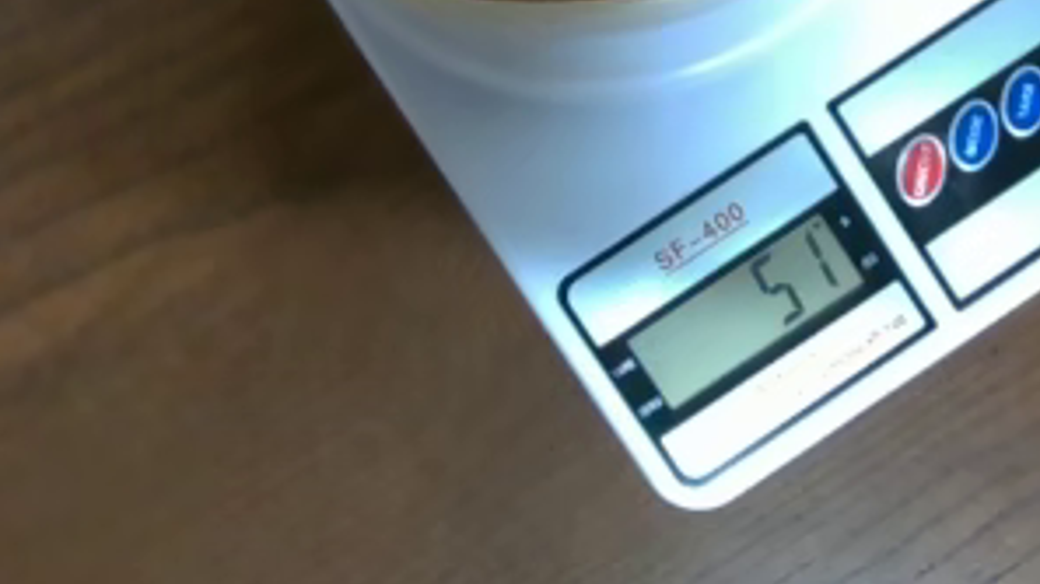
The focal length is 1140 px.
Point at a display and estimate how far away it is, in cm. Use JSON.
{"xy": [789, 281], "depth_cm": 25.3}
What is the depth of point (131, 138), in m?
0.273
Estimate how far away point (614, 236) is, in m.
0.251
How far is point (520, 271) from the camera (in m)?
0.250
